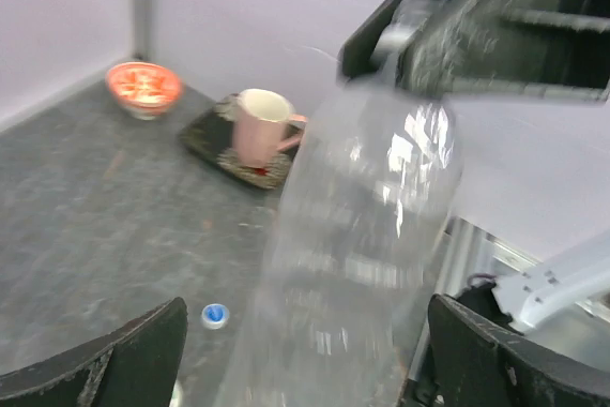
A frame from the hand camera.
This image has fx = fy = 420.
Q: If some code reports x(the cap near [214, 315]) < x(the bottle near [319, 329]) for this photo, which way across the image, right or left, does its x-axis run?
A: right
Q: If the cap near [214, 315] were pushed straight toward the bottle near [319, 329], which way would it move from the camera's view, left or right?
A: right
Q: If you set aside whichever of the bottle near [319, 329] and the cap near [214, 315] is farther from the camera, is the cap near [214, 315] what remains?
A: no
